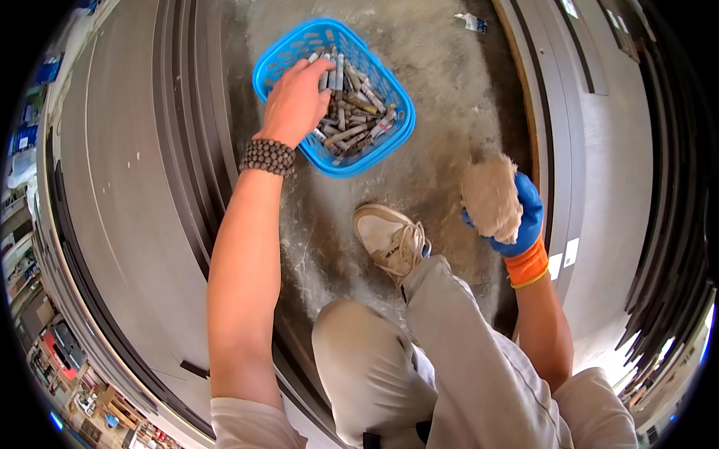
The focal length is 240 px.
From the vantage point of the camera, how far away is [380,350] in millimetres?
327

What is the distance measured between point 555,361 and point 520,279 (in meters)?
0.16

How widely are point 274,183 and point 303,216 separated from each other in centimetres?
25.1

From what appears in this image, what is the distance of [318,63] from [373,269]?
433mm

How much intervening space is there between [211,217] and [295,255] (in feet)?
0.87

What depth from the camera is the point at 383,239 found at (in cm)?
45.5

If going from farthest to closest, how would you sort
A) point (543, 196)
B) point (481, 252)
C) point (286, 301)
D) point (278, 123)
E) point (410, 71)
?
point (286, 301)
point (481, 252)
point (410, 71)
point (543, 196)
point (278, 123)

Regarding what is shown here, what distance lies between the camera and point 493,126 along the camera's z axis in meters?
0.41

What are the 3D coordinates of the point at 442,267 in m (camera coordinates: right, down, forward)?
(0.133, 0.068, 0.356)

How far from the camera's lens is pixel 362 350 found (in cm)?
31.6

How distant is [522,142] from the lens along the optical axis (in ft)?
1.41

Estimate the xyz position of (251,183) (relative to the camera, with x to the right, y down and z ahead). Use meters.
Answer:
(-0.119, -0.045, 0.239)

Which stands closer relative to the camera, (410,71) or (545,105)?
(545,105)

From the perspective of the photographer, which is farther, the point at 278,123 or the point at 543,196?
the point at 543,196

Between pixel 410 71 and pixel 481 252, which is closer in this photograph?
pixel 410 71

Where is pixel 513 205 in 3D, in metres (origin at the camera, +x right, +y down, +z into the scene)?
(0.188, -0.024, 0.245)

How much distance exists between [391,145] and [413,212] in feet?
0.62

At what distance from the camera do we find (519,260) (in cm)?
29.7

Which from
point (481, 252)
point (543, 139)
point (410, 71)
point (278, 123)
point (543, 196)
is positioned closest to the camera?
point (278, 123)

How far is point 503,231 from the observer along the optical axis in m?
0.27

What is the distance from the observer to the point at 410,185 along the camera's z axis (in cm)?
47.3

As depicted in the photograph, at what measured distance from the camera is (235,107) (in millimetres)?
423

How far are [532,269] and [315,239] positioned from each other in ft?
1.43
